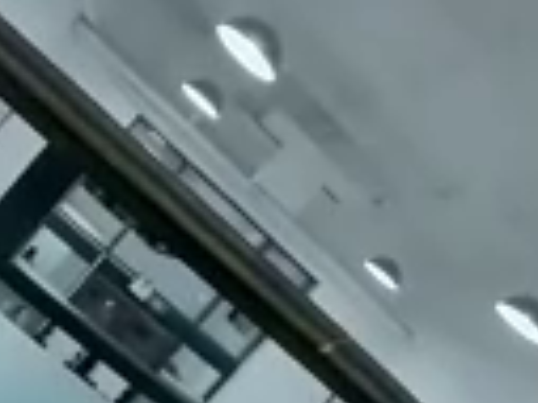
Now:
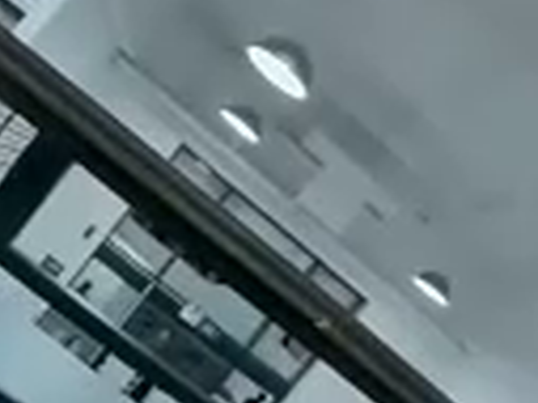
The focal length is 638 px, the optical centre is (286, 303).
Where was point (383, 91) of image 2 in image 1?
[347, 74]
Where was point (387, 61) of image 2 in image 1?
[356, 48]
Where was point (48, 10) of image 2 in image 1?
out of view
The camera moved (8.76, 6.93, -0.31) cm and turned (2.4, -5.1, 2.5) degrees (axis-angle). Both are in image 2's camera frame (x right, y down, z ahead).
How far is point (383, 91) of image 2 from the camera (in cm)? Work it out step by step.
In image 1: (347, 74)
Lens distortion: too large to triangulate
Estimated depth ≈ 497.7 cm
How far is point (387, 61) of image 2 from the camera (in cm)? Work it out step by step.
In image 1: (356, 48)
Lens distortion: too large to triangulate
Estimated depth ≈ 461.4 cm
